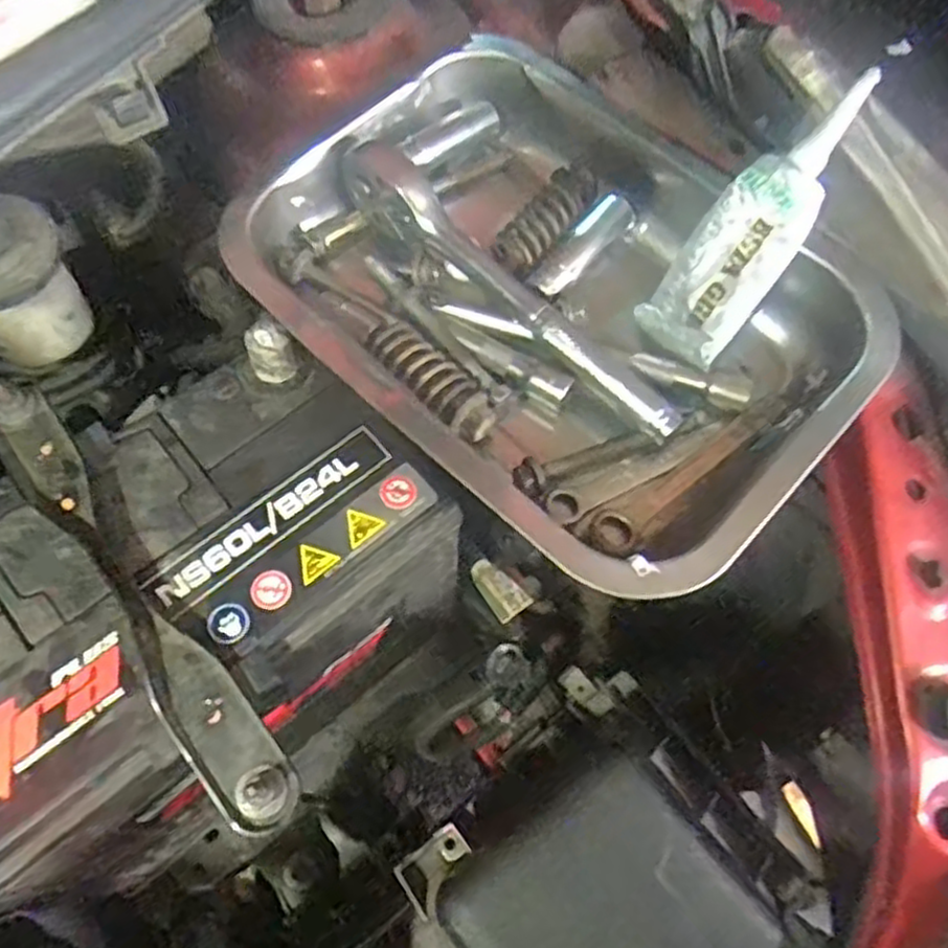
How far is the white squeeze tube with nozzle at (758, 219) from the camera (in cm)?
32.3
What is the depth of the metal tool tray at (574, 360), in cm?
33.3
